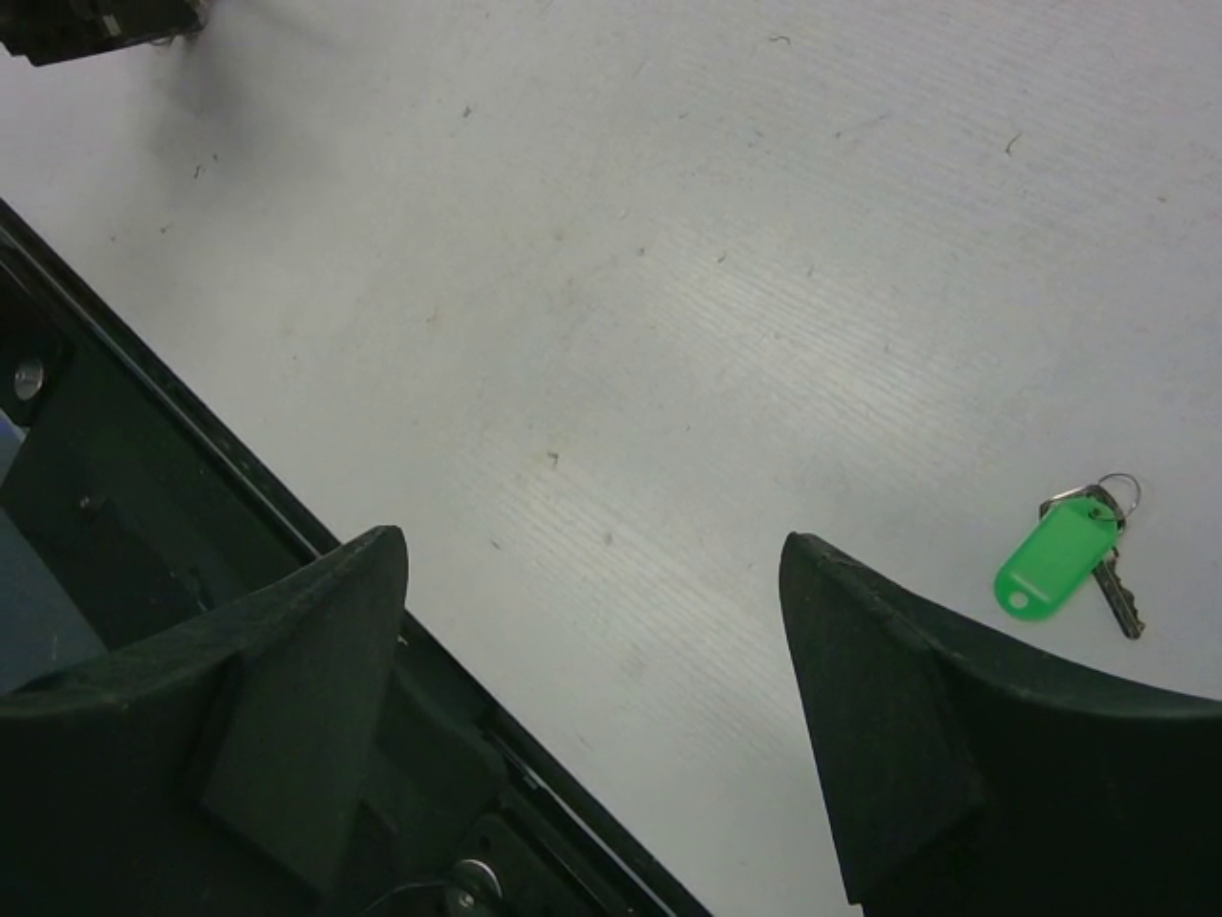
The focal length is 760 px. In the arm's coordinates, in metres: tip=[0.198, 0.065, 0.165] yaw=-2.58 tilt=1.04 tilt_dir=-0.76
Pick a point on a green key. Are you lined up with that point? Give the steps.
Green key: pixel (1075, 535)
Where the gripper would land if lowered straight down: (762, 548)
Offset right in the picture ≈ 0.110 m
Offset up in the picture ≈ 0.004 m
Picture right, in the arm's axes = (cos(yaw), sin(yaw)) = (cos(-2.58), sin(-2.58)) = (-0.846, -0.533)
Picture up, in the arm's axes = (-sin(yaw), cos(yaw)) = (0.533, -0.846)
Move = offset right × picture right + offset up × picture up = 0.110 × (-0.846, -0.533) + 0.004 × (0.533, -0.846) = (-0.091, -0.062) m
Goal = tip + move = (0.198, 0.065) + (-0.091, -0.062) = (0.107, 0.003) m
Distance to move = √((-0.091)² + (-0.062)²) = 0.110 m
Lined up (within 0.02 m)? 0.110 ≥ 0.02, so no
